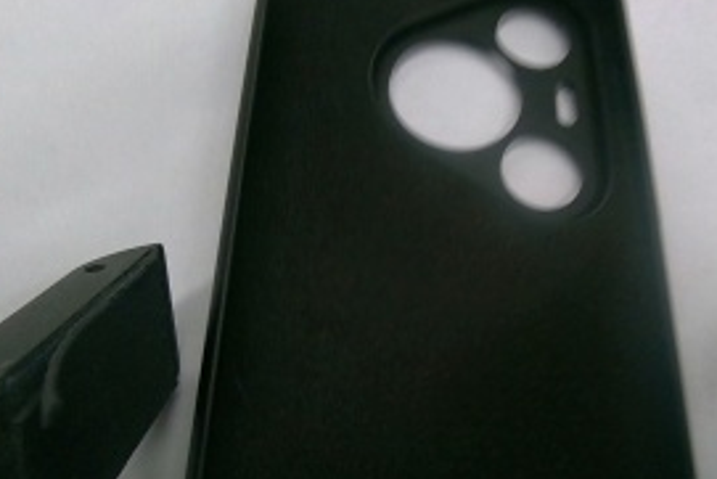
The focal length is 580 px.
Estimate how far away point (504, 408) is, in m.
0.100
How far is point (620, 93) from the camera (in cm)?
13.0
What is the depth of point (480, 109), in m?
0.126
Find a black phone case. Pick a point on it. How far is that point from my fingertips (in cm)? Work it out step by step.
Where the fingertips would meet: pixel (448, 267), depth ≈ 11.2 cm
Black phone case: pixel (440, 432), depth ≈ 9.7 cm
Forward = object depth − fingertip depth = 9.7 − 11.2 = -1.5 cm
Right of the fingertips ≈ -0.3 cm
Down from the fingertips ≈ 2.8 cm
Straight-line distance = √(forward² + right² + down²) = √((-1.5)² + (-0.3)² + 2.8²) = 3.2 cm
